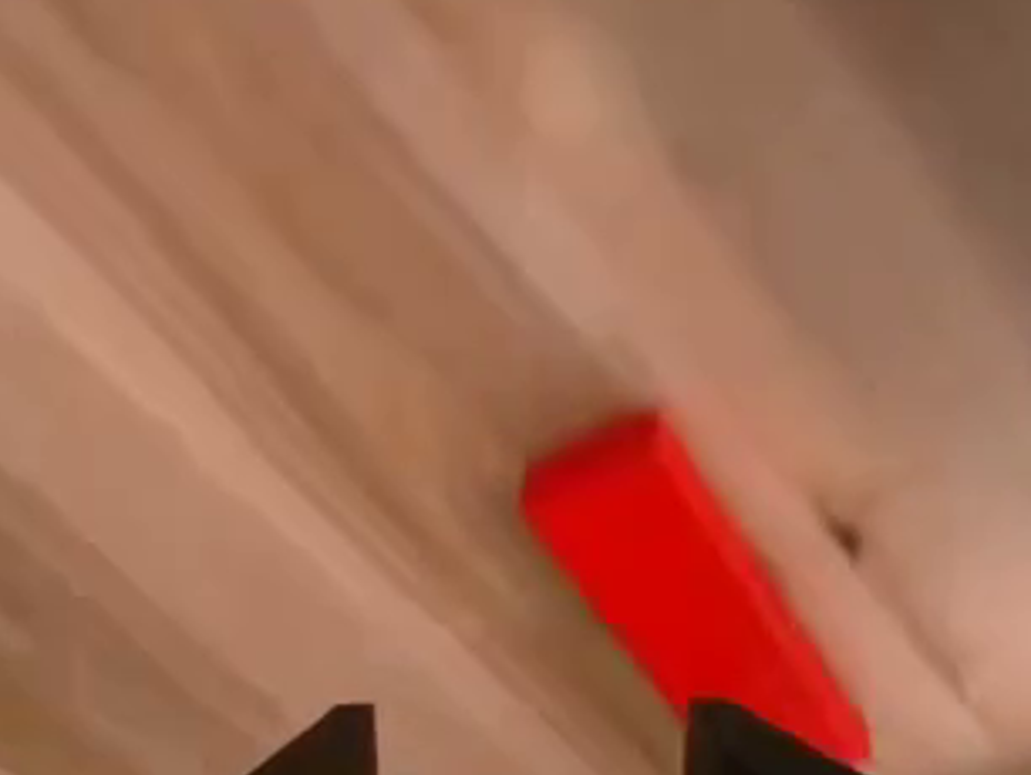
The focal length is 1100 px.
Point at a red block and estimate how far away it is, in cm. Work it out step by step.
Position in the image: (625, 510)
Endpoints: (634, 656), (763, 570)
Size in pixels = sqrt((763 - 634)^2 + (656 - 570)^2) = 155 px
Real size ≈ 3.0 cm
Distance from the camera = focal length * real size / size in pixels = 1100 * 3.0 / 155 = 21.3 cm
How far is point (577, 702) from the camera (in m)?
0.25
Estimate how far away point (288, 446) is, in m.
0.22
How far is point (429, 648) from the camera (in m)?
0.24
